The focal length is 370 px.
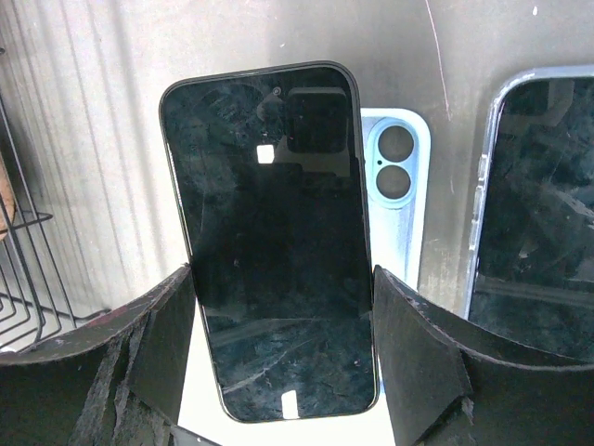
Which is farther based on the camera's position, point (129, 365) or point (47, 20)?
point (47, 20)

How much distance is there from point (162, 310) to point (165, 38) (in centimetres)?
17.4

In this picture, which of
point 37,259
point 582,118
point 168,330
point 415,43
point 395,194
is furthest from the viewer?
point 37,259

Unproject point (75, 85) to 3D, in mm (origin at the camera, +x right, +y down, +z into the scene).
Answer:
(-158, -100, 256)

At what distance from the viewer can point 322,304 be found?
0.470 feet

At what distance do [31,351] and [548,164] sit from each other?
16.5 cm

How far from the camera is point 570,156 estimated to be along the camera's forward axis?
0.130 meters

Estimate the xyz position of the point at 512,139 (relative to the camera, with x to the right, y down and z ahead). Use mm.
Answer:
(82, -33, 136)

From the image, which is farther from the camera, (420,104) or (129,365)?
(420,104)

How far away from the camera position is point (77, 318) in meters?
0.342

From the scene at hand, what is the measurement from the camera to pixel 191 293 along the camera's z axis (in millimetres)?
119

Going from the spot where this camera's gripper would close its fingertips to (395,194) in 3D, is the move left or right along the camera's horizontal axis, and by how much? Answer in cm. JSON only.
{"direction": "right", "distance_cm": 5.1}

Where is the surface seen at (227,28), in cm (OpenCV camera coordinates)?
(-3.6, -10.3, 18.7)

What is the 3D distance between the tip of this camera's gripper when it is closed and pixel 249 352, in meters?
0.036

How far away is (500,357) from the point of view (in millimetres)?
64

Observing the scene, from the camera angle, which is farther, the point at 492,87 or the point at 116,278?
the point at 116,278

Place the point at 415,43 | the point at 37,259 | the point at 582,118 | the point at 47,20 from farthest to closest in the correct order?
the point at 37,259, the point at 47,20, the point at 415,43, the point at 582,118

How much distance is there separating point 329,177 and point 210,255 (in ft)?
0.179

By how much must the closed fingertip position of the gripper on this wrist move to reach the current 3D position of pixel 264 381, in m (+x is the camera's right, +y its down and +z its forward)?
(-0.010, 0.046, 0.005)

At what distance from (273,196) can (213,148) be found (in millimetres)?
27

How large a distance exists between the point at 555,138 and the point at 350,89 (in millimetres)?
77

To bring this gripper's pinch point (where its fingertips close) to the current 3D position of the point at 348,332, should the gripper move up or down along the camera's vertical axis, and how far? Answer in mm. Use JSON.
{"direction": "down", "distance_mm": 23}

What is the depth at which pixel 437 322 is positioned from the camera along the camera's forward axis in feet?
0.295

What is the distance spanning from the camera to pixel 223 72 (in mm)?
197

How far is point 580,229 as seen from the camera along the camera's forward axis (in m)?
0.135

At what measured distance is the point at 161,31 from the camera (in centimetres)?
20.7
